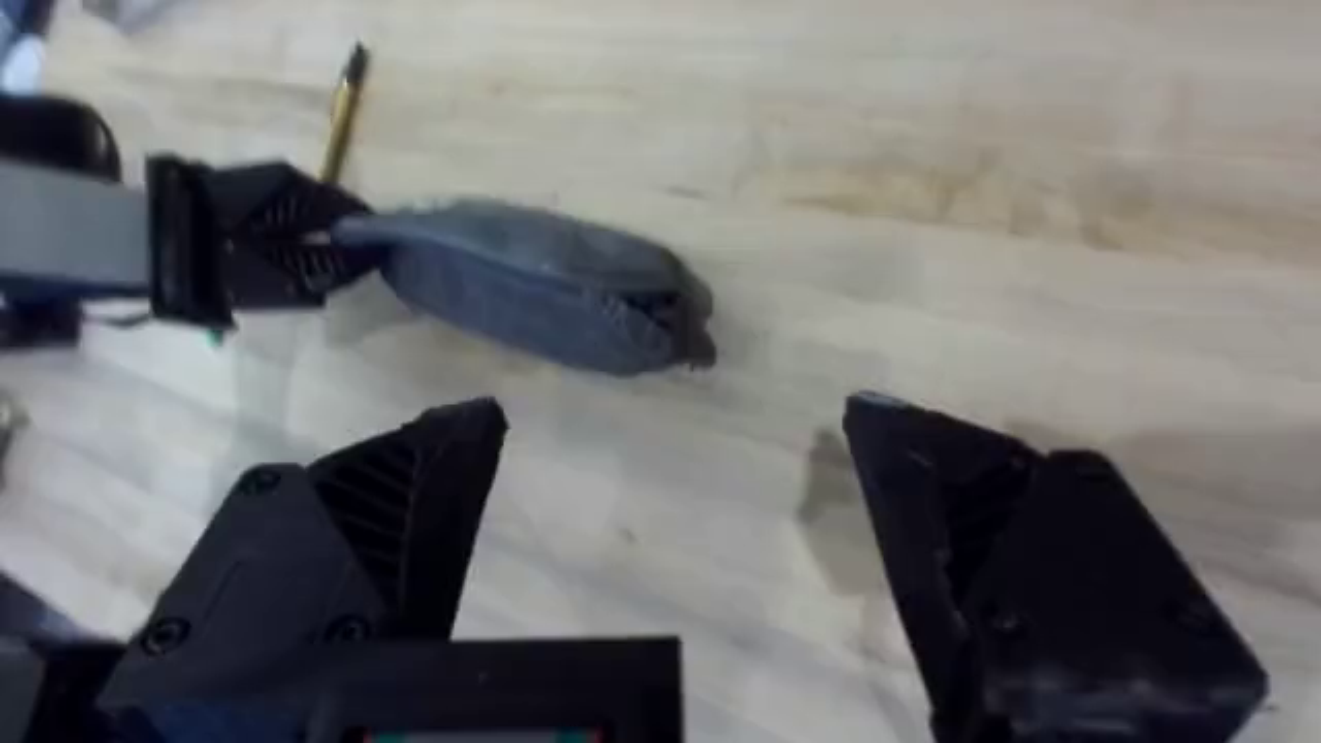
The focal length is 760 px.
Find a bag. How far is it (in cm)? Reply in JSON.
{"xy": [541, 279], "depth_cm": 39.0}
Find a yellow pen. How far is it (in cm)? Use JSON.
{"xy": [347, 114], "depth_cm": 59.0}
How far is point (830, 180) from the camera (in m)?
0.42
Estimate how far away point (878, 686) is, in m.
0.38
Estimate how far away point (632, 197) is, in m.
0.47
